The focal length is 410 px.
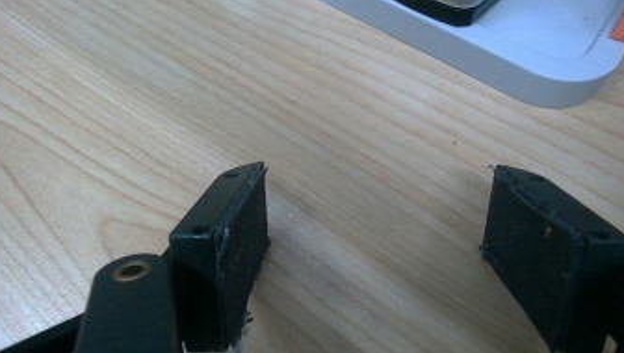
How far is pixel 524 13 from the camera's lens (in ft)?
0.438

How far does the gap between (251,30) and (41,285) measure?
0.337 feet

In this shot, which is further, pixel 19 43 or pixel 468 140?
pixel 19 43

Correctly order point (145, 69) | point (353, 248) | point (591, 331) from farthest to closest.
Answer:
1. point (145, 69)
2. point (353, 248)
3. point (591, 331)

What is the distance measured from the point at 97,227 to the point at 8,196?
1.16 inches

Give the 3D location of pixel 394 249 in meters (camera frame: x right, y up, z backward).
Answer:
(0.022, -0.019, -0.105)

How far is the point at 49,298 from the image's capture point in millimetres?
103

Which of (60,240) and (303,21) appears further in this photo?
(303,21)

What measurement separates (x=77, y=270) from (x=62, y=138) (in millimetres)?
45

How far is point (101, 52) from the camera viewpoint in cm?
14.6

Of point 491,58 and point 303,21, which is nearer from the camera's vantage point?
point 491,58

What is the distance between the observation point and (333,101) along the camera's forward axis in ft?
0.430

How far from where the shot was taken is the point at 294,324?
0.318 ft

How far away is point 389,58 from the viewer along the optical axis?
0.459ft

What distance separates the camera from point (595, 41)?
0.408 feet

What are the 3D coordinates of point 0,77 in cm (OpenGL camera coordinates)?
(-10.4, 3.4, -14.2)

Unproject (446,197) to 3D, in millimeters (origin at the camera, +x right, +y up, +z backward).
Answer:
(38, -6, -112)

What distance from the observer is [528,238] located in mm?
74

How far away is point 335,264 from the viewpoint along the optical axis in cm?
10.4

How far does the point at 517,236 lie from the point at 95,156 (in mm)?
116

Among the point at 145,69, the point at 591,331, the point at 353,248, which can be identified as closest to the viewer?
the point at 591,331

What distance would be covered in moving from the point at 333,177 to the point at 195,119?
4.8 centimetres

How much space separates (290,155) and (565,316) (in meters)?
0.080
